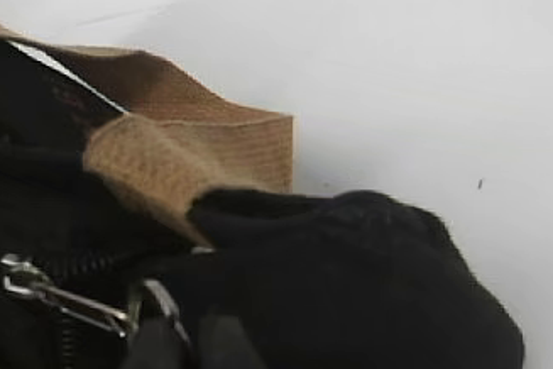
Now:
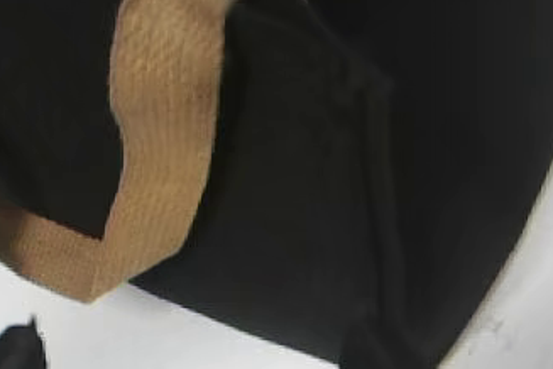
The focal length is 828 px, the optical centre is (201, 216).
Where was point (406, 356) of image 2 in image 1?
on the gripper
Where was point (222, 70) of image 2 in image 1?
out of view
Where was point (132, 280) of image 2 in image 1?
out of view
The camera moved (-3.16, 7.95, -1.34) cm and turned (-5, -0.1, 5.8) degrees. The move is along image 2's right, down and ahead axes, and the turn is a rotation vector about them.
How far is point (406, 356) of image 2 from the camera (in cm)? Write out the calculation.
Same point in image 1: it moves with the camera, so can't triangulate
Depth by eye ≈ 10.5 cm
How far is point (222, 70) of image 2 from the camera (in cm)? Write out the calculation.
Same point in image 1: out of view, so can't triangulate
Depth by eye ≈ 18.0 cm
